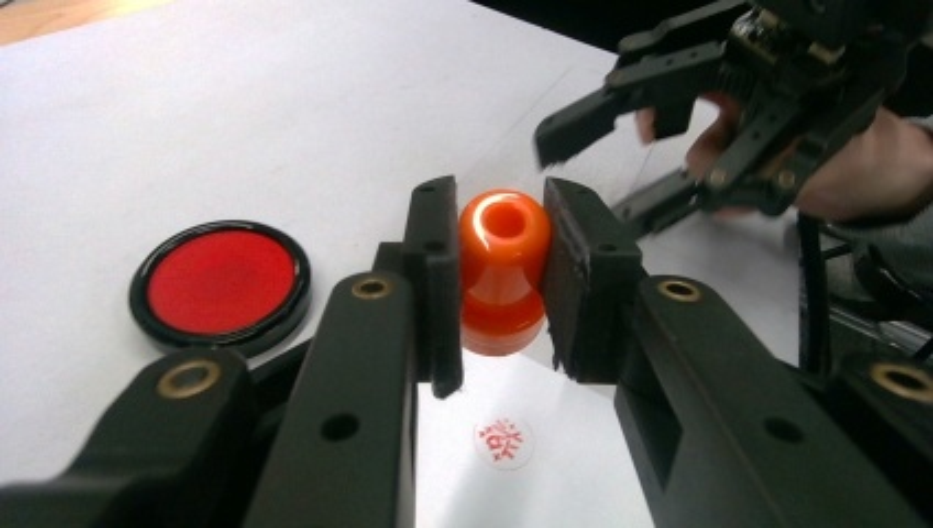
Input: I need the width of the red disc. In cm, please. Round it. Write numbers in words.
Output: five centimetres
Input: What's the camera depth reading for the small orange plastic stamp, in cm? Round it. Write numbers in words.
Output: ten centimetres
